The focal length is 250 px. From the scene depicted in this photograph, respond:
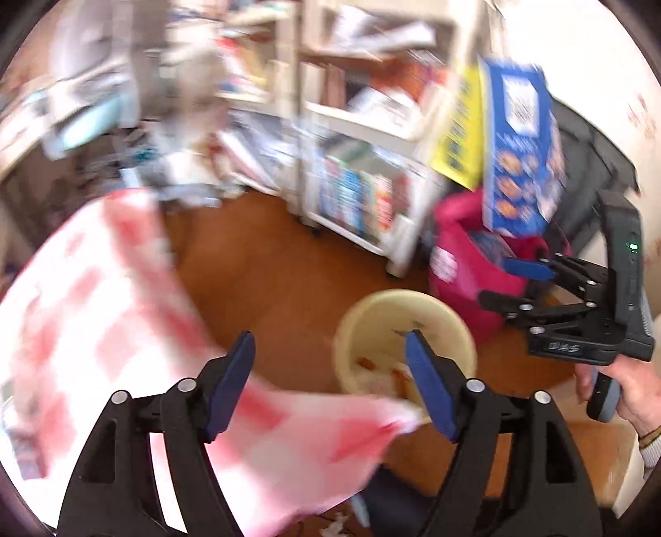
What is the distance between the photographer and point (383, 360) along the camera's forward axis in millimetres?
496

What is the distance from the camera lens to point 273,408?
185mm

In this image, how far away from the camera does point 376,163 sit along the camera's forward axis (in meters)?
0.656

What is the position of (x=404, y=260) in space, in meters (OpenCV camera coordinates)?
(0.188, -0.019, 0.613)

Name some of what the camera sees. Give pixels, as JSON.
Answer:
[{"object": "cream waste bin", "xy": [364, 326]}, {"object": "red-and-white checked tablecloth", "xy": [104, 310]}]

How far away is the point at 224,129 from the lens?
0.703m

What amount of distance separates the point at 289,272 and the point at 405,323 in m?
0.376

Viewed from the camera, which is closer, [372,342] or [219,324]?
[372,342]

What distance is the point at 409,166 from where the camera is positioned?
2.204 ft

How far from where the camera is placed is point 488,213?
0.332m

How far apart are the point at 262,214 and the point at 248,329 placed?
432 millimetres

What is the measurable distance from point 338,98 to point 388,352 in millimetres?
564

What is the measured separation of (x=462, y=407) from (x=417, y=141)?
0.445 meters

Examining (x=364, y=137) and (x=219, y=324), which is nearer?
(x=364, y=137)

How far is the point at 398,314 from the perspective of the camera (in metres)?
0.414

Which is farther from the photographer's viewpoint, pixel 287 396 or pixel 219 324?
pixel 219 324

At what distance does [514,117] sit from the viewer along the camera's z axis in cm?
21.6

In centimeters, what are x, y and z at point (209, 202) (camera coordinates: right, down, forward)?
(-46.4, -25.8, 88.9)
